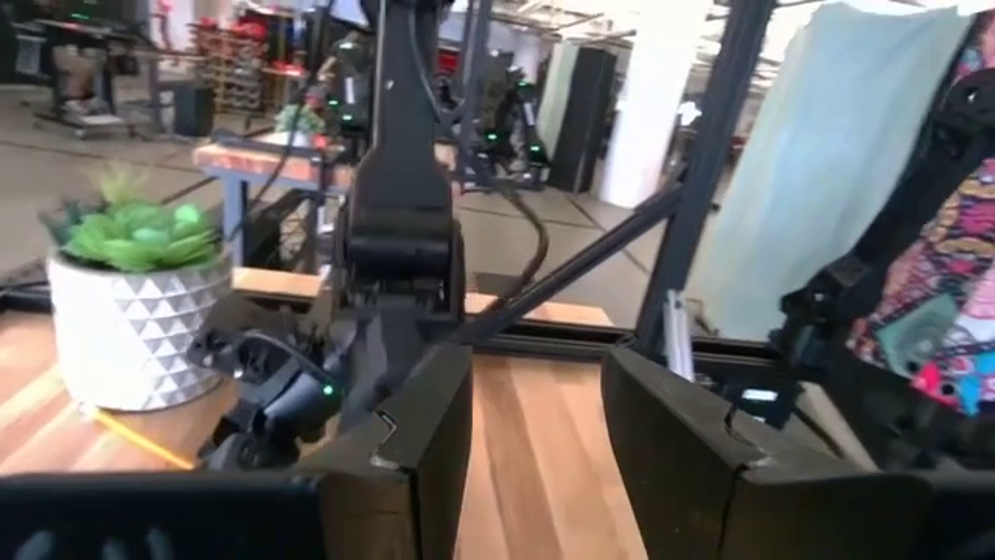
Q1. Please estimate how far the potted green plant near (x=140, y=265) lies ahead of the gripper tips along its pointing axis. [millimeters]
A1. 267mm

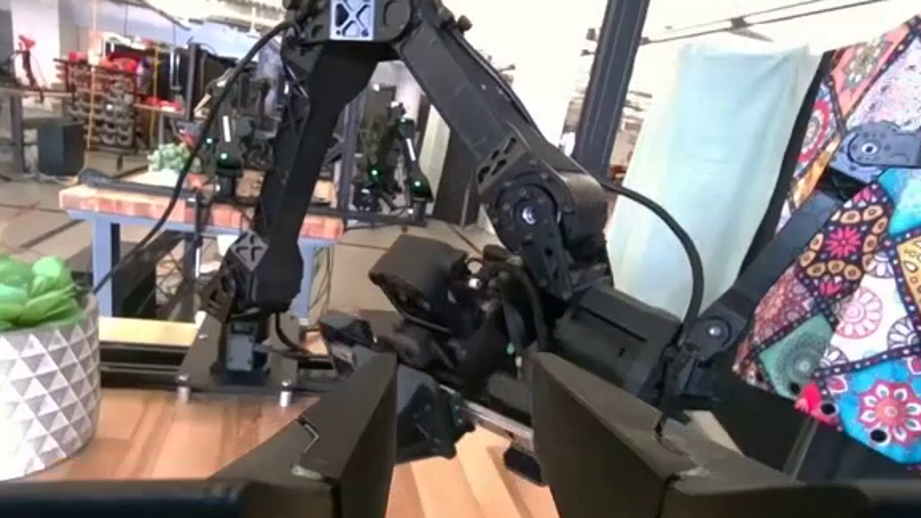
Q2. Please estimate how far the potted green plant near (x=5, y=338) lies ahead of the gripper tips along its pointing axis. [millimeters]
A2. 242mm

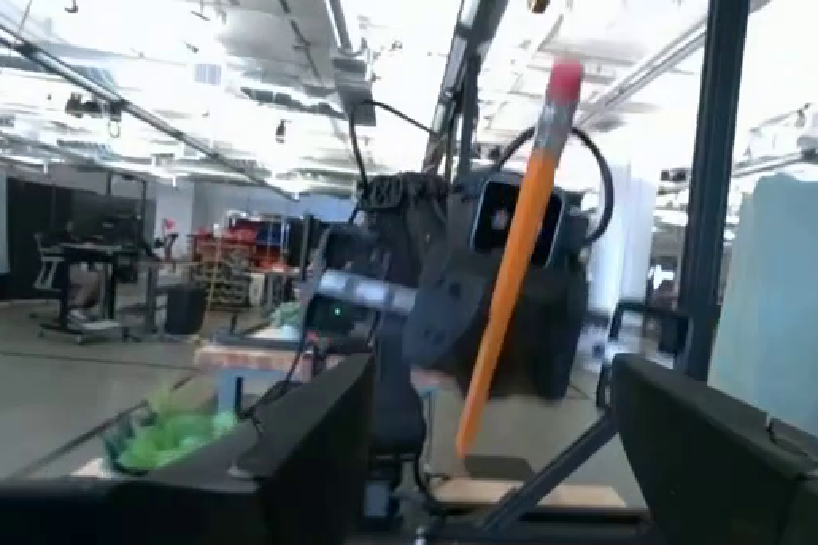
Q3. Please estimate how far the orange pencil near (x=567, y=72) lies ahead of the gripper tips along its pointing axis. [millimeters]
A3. 34mm

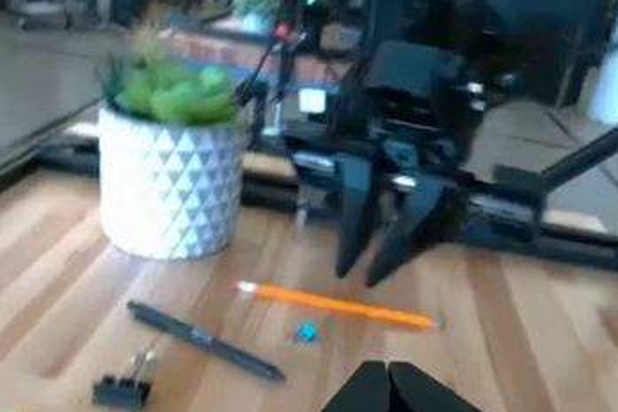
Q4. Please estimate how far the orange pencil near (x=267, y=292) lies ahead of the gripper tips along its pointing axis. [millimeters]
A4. 392mm

